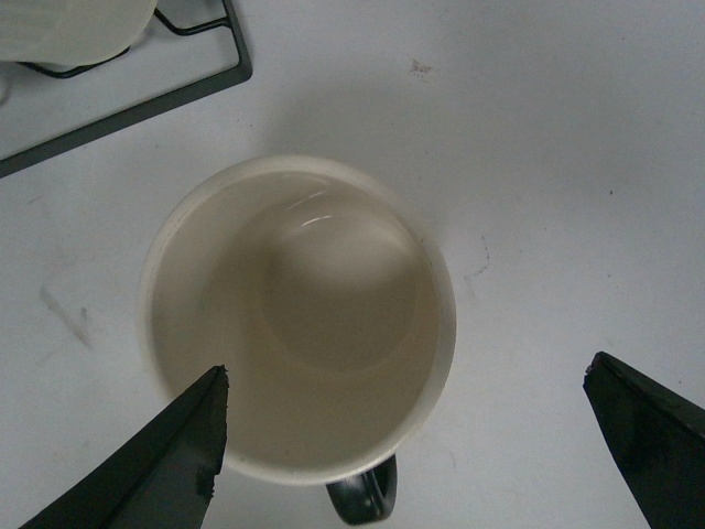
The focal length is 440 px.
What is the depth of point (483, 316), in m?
0.204
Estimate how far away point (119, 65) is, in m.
0.218
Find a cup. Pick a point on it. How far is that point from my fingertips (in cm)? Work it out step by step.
Where the fingertips would meet: pixel (387, 368), depth ≈ 10.0 cm
Cup: pixel (292, 272), depth ≈ 21.3 cm
Forward = object depth - fingertip depth = 21.3 - 10.0 = 11.3 cm
Right of the fingertips ≈ -3.7 cm
Down from the fingertips ≈ -2.1 cm
Straight-line distance = √(forward² + right² + down²) = √(11.3² + (-3.7)² + (-2.1)²) = 12.1 cm
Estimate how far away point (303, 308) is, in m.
0.213
